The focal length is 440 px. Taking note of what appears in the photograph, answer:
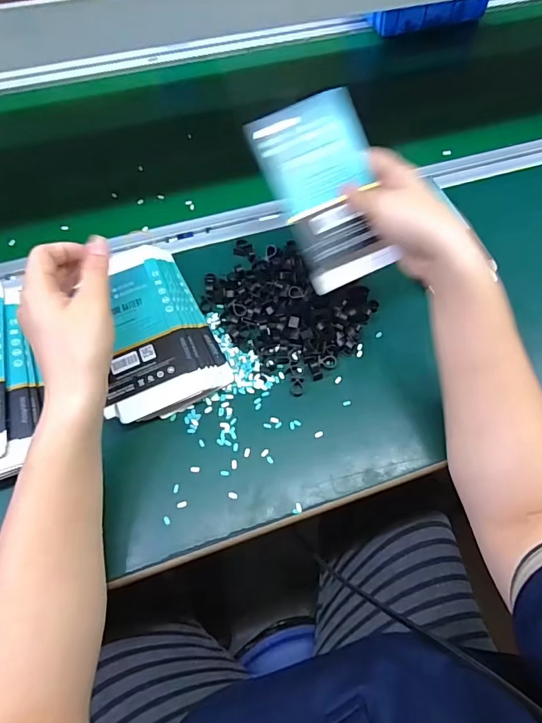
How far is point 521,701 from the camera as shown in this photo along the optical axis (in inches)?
8.42

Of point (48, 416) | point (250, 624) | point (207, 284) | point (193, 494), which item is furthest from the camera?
point (250, 624)

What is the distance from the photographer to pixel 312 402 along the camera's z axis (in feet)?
1.332

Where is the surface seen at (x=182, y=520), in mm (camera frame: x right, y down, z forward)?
(-71, 129, 365)

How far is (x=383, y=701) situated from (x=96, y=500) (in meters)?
0.228

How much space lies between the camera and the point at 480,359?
0.329 metres

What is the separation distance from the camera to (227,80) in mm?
598

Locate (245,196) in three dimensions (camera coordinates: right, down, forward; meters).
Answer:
(-0.029, -0.196, 0.523)

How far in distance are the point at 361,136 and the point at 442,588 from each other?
0.486 m

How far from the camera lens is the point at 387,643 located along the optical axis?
0.313 meters

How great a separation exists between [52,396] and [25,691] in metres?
0.178

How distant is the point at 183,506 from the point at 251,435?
80mm

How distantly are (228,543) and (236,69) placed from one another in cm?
59.0

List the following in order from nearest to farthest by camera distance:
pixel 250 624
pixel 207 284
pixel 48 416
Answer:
pixel 48 416 → pixel 207 284 → pixel 250 624

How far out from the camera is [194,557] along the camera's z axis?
0.351 meters

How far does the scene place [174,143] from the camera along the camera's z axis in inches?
22.23

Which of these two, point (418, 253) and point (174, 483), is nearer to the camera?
point (418, 253)

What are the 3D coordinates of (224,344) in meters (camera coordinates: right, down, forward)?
(-0.044, -0.017, 0.432)

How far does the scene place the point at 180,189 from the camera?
1.725 ft

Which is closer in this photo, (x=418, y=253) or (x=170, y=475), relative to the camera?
(x=418, y=253)

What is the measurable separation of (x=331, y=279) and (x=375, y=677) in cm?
29.3

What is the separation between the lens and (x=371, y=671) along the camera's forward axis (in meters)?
0.282
